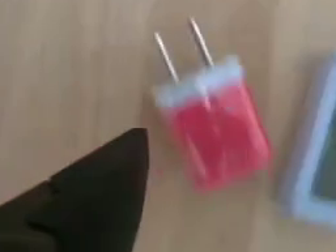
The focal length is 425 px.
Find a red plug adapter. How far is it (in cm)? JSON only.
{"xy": [216, 126], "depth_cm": 12.7}
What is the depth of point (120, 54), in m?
0.15
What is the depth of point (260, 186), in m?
0.16
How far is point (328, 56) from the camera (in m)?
0.17
